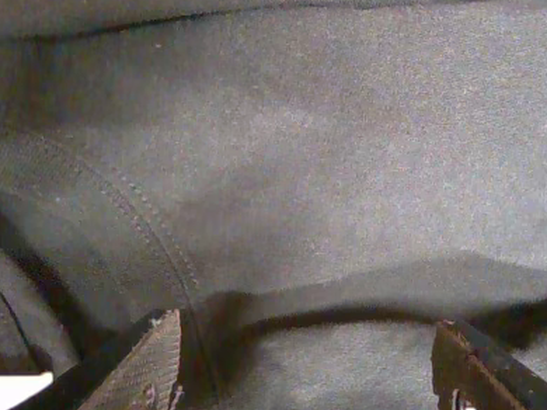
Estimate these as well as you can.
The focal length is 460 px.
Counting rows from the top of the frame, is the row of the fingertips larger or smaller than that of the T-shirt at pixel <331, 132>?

larger

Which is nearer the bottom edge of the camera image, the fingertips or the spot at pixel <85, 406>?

the spot at pixel <85, 406>

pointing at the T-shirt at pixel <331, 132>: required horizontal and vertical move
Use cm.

0.8cm right, 1.3cm up

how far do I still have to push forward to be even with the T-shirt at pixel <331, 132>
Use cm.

~8.3cm

